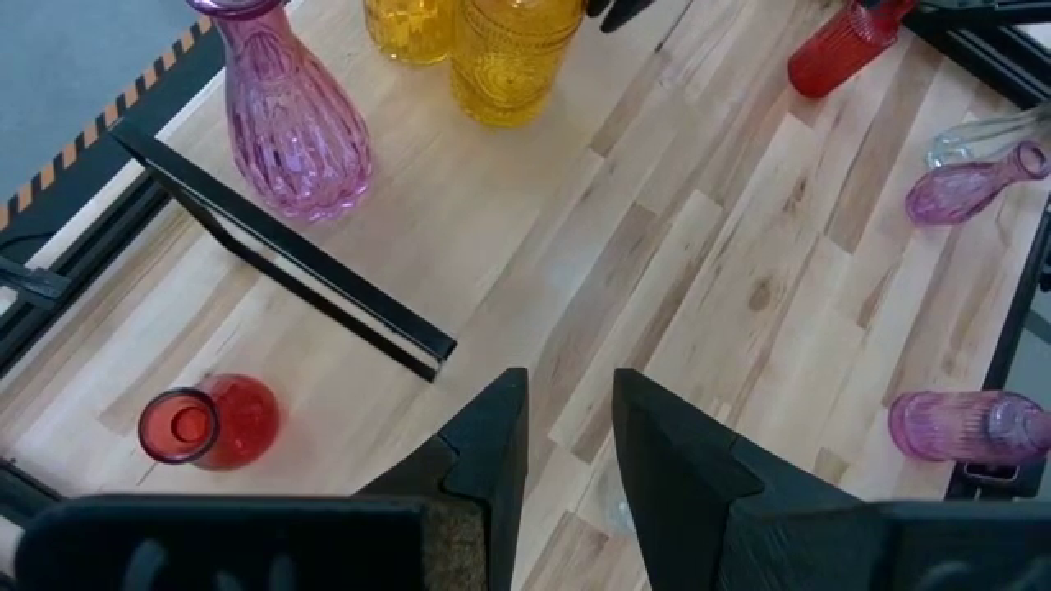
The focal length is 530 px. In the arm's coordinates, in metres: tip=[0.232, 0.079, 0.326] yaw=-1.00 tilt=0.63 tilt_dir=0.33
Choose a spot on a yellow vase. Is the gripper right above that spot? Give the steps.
Yellow vase: at (513, 38)
Where the gripper would land: (471, 428)
Gap right in the image: about 0.001 m
Gap up in the image: about 0.186 m
Image right, in the arm's axes = (cos(yaw), sin(yaw)) = (cos(-1.00), sin(-1.00)) = (0.540, -0.841)
Image up, in the arm's axes = (-sin(yaw), cos(yaw)) = (0.841, 0.540)
Move = gap right * image right + gap up * image up = 0.001 * (0.540, -0.841) + 0.186 * (0.841, 0.540) = (0.157, 0.100) m
Target = tip + move = (0.232, 0.079) + (0.157, 0.100) = (0.389, 0.179) m
Distance to move = sqrt(0.157^2 + 0.100^2) = 0.186 m
Lined up (within 0.02 m)? 0.186 >= 0.02, so no
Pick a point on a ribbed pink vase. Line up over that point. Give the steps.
Ribbed pink vase: at (298, 125)
Where the gripper would land: (471, 428)
Gap right in the image: about -0.096 m
Gap up in the image: about 0.127 m
Image right, in the arm's axes = (cos(yaw), sin(yaw)) = (cos(-1.00), sin(-1.00)) = (0.540, -0.841)
Image up, in the arm's axes = (-sin(yaw), cos(yaw)) = (0.841, 0.540)
Move = gap right * image right + gap up * image up = -0.096 * (0.540, -0.841) + 0.127 * (0.841, 0.540) = (0.055, 0.149) m
Target = tip + move = (0.232, 0.079) + (0.055, 0.149) = (0.287, 0.228) m
Distance to move = sqrt(0.055^2 + 0.149^2) = 0.159 m
Lined up before moving (within 0.02 m)? 0.159 >= 0.02, so no
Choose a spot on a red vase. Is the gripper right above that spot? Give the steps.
Red vase: at (209, 421)
Where the gripper would land: (471, 428)
Gap right in the image: about -0.161 m
Gap up in the image: about 0.000 m
Image right, in the arm's axes = (cos(yaw), sin(yaw)) = (cos(-1.00), sin(-1.00)) = (0.540, -0.841)
Image up, in the arm's axes = (-sin(yaw), cos(yaw)) = (0.841, 0.540)
Move = gap right * image right + gap up * image up = -0.161 * (0.540, -0.841) + 0.000 * (0.841, 0.540) = (-0.087, 0.135) m
Target = tip + move = (0.232, 0.079) + (-0.087, 0.135) = (0.145, 0.214) m
Distance to move = sqrt((-0.087)^2 + 0.135^2) = 0.161 m
Lined up (within 0.02 m)? 0.161 >= 0.02, so no
